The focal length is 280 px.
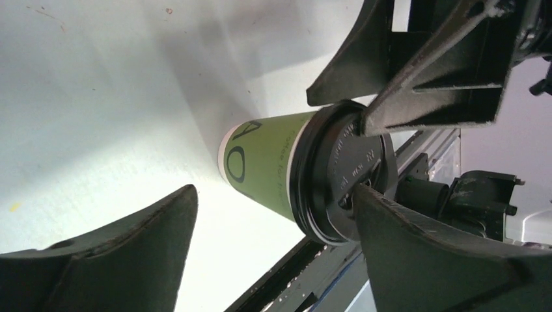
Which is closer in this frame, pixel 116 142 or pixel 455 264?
pixel 455 264

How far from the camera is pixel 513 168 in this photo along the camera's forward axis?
0.614 metres

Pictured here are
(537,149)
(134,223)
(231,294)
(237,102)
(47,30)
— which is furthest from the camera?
(537,149)

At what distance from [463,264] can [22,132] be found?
20.4cm

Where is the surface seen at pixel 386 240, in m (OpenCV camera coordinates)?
(0.041, 0.031, 0.103)

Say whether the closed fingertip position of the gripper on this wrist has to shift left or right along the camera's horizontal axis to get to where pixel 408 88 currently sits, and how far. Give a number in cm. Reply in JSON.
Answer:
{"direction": "right", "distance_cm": 7.4}

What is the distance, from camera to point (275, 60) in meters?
0.262

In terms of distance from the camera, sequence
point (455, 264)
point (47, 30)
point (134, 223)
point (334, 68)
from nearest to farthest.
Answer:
point (455, 264)
point (134, 223)
point (47, 30)
point (334, 68)

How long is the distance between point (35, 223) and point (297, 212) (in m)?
0.150

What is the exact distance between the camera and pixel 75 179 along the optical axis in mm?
169

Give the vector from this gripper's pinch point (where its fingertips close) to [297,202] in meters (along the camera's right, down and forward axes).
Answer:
(0.012, 0.006, -0.005)

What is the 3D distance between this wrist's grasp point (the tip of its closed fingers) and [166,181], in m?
0.099

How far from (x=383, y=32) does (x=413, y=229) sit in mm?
174

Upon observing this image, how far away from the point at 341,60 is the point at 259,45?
79mm

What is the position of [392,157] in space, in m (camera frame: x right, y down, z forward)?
(0.075, 0.000, 0.182)

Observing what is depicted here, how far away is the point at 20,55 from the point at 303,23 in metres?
0.224

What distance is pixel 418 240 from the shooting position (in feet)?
0.264

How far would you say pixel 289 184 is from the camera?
0.149 m

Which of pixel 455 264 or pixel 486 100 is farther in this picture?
pixel 486 100

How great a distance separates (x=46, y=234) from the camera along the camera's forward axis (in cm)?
16.3

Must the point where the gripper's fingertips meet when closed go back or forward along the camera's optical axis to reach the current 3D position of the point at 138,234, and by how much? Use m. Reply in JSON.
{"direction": "back", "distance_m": 0.063}

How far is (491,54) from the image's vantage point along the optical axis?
0.505 feet

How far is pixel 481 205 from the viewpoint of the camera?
1.150 ft

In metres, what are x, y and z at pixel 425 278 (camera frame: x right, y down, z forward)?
(0.041, 0.034, 0.077)

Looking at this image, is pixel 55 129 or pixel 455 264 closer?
pixel 455 264

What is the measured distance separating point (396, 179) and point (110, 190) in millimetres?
189

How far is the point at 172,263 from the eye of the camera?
0.113 meters
